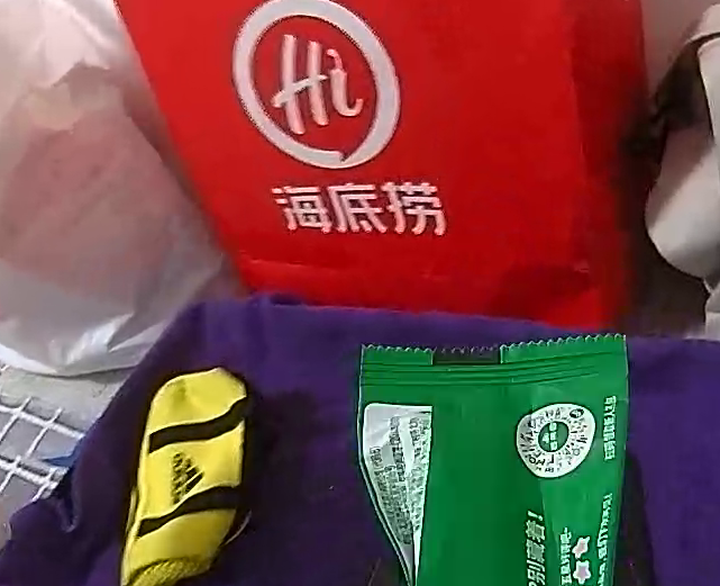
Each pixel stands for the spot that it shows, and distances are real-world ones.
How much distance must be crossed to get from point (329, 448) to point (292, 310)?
79mm

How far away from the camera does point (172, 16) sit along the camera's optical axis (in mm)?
310

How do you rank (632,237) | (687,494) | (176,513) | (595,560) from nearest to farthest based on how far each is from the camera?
(595,560) → (687,494) → (176,513) → (632,237)

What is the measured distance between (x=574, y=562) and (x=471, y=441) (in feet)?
0.095

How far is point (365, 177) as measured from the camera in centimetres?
31.3

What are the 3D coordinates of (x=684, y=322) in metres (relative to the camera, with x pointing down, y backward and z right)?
(0.012, -0.325, 0.164)

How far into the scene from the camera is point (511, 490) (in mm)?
110

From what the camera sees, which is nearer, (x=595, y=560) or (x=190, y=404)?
(x=595, y=560)

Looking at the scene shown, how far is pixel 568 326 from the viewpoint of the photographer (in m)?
0.307

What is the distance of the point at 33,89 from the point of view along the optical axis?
14.17 inches

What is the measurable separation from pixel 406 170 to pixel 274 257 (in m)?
0.114

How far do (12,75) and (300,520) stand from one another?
285 mm

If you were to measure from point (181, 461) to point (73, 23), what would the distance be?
0.295 m

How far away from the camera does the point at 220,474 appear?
0.976 ft

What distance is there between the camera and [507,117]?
0.856 feet

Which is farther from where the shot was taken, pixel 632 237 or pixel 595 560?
pixel 632 237

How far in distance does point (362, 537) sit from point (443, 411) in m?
0.176

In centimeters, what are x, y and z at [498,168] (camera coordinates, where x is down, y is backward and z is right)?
(-5.2, -27.7, 5.5)

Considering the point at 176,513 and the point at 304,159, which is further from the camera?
the point at 304,159

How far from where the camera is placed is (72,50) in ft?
1.332

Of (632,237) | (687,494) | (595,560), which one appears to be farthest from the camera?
(632,237)

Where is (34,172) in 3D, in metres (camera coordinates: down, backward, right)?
(-0.073, -0.362, -0.188)

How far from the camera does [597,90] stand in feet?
0.853
